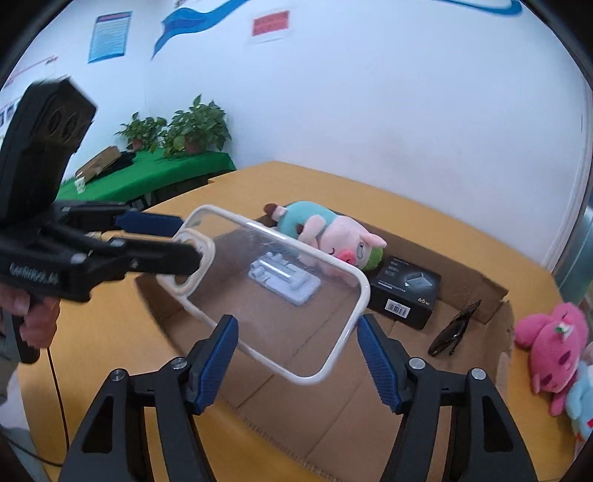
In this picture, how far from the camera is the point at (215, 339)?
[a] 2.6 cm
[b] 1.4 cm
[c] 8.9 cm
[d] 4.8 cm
[c]
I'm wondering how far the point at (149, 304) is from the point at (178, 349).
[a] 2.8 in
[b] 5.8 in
[a]
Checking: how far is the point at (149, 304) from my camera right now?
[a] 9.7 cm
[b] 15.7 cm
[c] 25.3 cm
[c]
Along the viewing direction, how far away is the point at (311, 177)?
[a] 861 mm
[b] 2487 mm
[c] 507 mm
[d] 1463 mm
[a]
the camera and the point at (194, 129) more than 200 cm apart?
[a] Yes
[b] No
[b]
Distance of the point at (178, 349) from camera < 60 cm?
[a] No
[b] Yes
[b]
